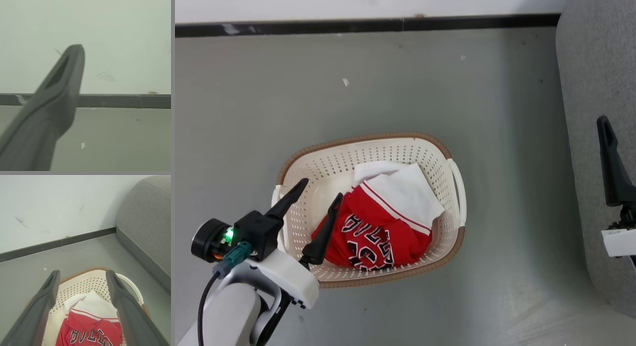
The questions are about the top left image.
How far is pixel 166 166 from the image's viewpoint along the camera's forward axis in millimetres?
577

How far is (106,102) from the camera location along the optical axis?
2.406 ft

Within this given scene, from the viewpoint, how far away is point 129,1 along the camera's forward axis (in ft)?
1.619

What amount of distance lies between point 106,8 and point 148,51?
0.421 ft

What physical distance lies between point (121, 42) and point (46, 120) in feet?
1.659

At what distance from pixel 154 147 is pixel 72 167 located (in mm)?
187

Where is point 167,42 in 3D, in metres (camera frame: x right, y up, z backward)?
(0.164, 0.084, -0.531)

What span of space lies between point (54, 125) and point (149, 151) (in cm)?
56.2

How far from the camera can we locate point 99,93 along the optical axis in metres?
0.722

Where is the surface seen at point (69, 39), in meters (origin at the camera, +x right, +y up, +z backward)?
(-0.034, 0.102, -0.614)

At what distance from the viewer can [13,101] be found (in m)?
0.868

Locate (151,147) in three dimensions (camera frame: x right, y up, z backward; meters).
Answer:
(0.146, -0.135, -0.619)

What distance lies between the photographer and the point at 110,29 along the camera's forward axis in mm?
559

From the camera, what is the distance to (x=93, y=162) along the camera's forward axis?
2.120 feet

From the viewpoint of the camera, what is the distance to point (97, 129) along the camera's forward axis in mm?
707

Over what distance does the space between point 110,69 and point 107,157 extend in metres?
0.194

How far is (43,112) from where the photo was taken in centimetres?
8.4
